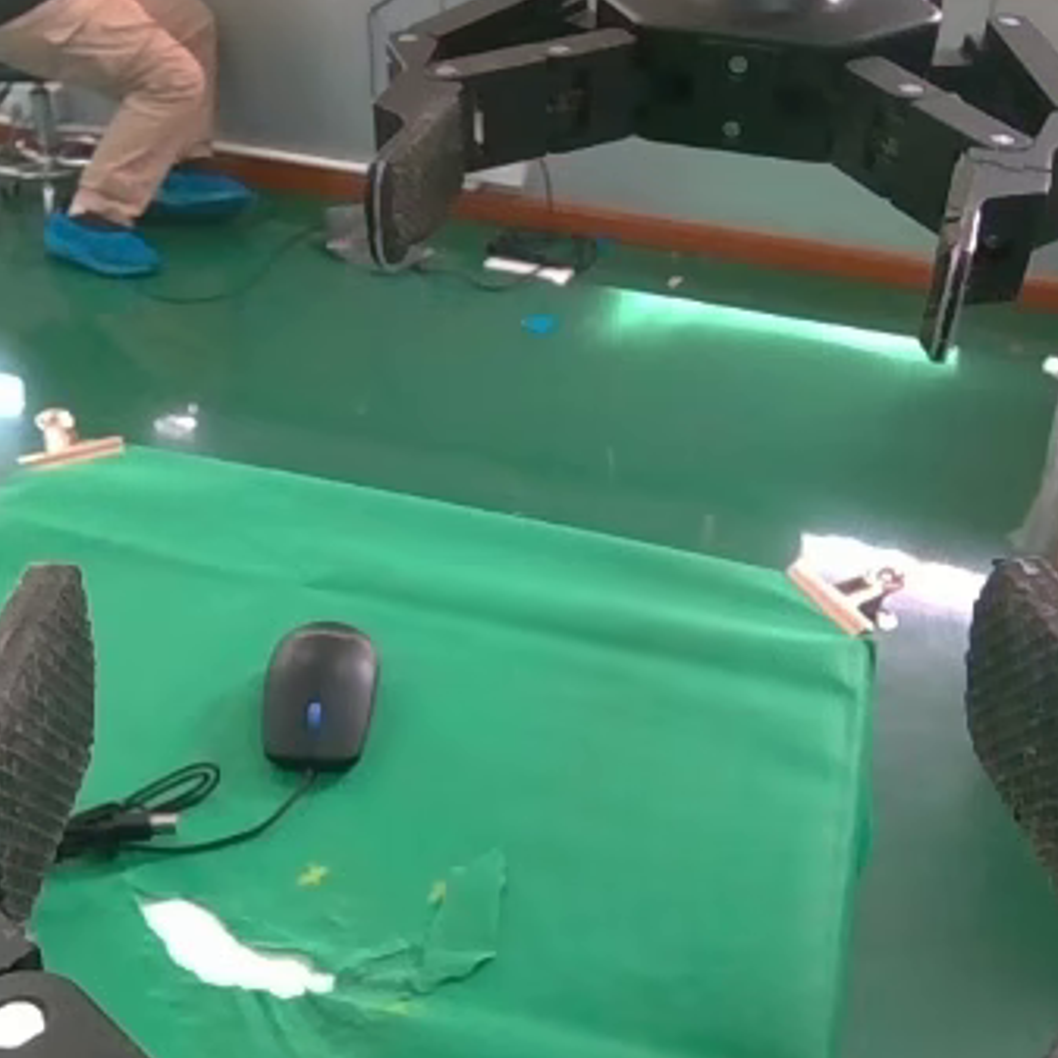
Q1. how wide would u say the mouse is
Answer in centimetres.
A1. 5.9 cm, roughly.

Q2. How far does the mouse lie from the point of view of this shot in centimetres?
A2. About 73.3 cm.

